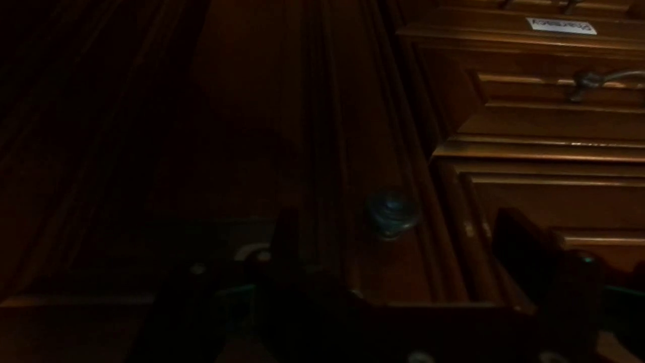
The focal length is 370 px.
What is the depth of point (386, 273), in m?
0.192
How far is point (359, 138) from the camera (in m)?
0.257
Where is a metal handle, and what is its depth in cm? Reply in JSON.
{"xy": [590, 79], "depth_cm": 29.9}
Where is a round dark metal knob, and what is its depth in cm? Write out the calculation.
Position in the image: (390, 207)
Edge pixels: (369, 225), (411, 200)
Span in the image = √((411 − 369)² + (225 − 200)²) = 49 px
Physical span ≈ 2.5 cm
Depth = focal length × physical span / span in the image = 370 × 2.5 / 49 = 18.9 cm
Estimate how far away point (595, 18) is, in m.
0.409
